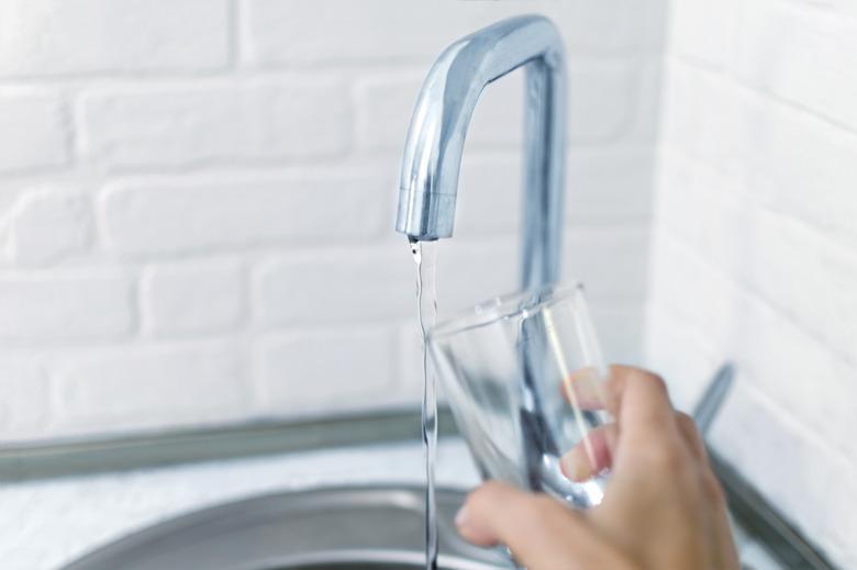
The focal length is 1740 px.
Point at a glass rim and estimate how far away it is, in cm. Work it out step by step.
Pixel: (504, 308)
Endpoints: (426, 334), (582, 285)
Span in pixels = √((582 - 426)² + (334 - 285)²) = 164 px
Real span ≈ 8.3 cm
Distance from the camera = focal length × real span / span in pixels = 1740 × 8.3 / 164 = 88.1 cm
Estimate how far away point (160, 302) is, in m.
1.080
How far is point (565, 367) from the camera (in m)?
0.896
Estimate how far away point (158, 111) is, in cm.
103.7
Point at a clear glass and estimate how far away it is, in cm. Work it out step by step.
Pixel: (526, 388)
Endpoints: (498, 298), (572, 504)
Span in pixels = √((572 - 498)² + (504 - 298)²) = 219 px
Real span ≈ 11.1 cm
Distance from the camera = focal length × real span / span in pixels = 1740 × 11.1 / 219 = 88.2 cm
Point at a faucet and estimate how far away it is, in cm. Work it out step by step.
Pixel: (453, 125)
Endpoints: (503, 20), (523, 286)
Span in pixels = √((523 - 503)² + (286 - 20)²) = 267 px
Real span ≈ 13.1 cm
Distance from the camera = focal length × real span / span in pixels = 1740 × 13.1 / 267 = 85.4 cm
